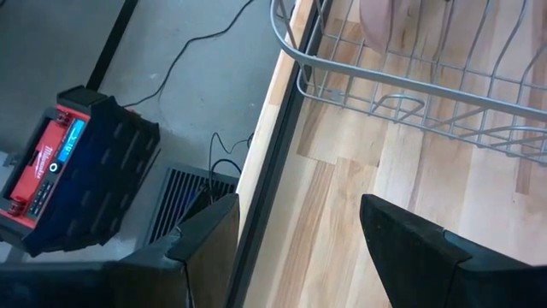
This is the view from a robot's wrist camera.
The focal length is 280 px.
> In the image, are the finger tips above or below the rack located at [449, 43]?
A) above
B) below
B
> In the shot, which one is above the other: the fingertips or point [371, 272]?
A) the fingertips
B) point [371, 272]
A
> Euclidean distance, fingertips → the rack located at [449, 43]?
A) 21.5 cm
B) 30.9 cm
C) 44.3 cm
B
